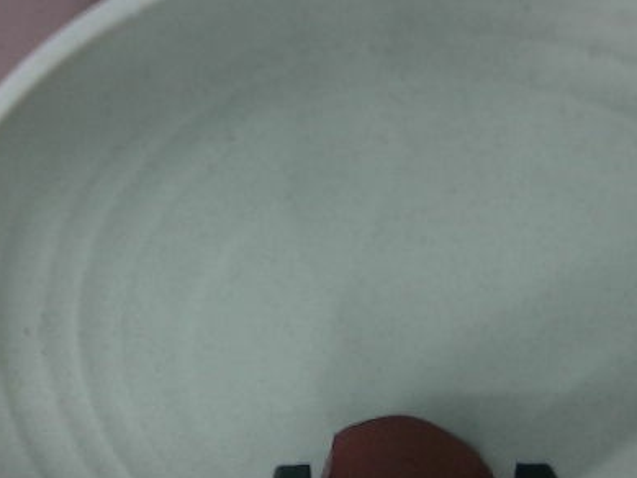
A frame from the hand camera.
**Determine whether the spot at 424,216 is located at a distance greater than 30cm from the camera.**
No

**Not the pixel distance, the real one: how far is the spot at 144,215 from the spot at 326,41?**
4.8cm or so.

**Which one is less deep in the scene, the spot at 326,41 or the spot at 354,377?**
It's the spot at 326,41.

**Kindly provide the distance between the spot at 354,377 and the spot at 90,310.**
roughly 5.4cm

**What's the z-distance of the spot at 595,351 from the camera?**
Roughly 14.3cm from the viewpoint.

